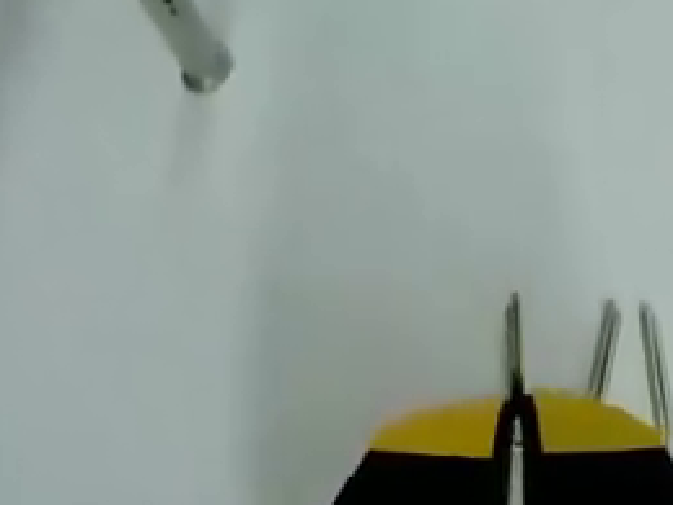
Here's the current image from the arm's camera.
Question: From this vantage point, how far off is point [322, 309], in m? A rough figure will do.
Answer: It's 0.15 metres away.

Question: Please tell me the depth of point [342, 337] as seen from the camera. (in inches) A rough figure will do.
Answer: I'd say 6 inches.

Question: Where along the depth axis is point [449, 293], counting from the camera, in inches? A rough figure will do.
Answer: Approximately 6 inches.

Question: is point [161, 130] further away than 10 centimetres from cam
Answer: Yes

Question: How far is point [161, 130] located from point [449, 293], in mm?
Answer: 106 millimetres

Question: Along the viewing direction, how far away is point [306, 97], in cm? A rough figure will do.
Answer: Roughly 17 centimetres.

